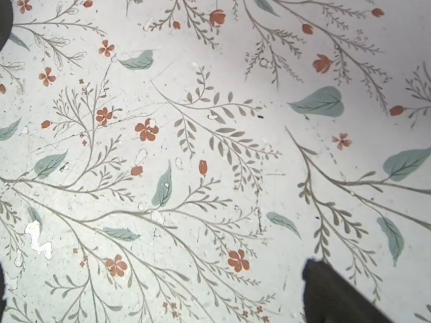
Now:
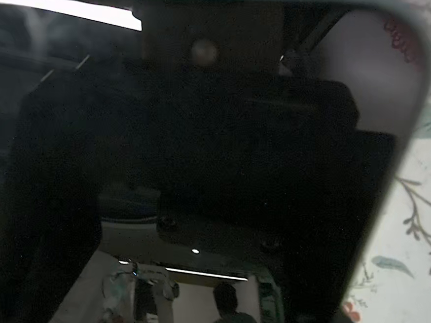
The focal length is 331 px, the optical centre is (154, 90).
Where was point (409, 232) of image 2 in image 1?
[301, 195]
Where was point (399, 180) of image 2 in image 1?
[298, 146]
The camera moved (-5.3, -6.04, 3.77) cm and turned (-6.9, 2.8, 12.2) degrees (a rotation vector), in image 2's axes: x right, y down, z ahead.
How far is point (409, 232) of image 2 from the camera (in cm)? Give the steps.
Same point in image 1: (301, 195)
Lens distortion: small, but non-square pixels can throw off triangulation
Depth ≈ 19.3 cm
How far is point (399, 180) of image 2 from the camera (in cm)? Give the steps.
Same point in image 1: (298, 146)
Lens distortion: small, but non-square pixels can throw off triangulation
Depth ≈ 19.2 cm
